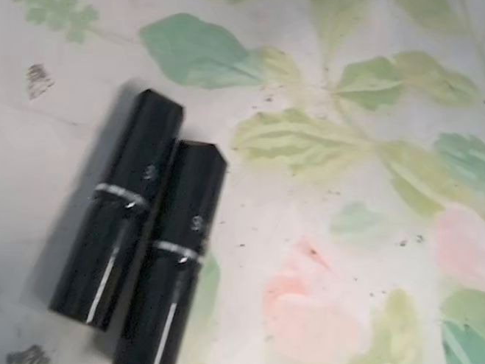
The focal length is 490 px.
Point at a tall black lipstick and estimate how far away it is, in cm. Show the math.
Pixel: (124, 196)
Opposite edges: (90, 196), (148, 218)
Size in pixels = sqrt((148 - 90)^2 + (218 - 196)^2) = 62 px
Physical size ≈ 2.0 cm
Distance from the camera = focal length * physical size / size in pixels = 490 * 2.0 / 62 = 15.8 cm
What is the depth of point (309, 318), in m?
0.19
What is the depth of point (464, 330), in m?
0.20
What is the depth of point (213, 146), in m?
0.18
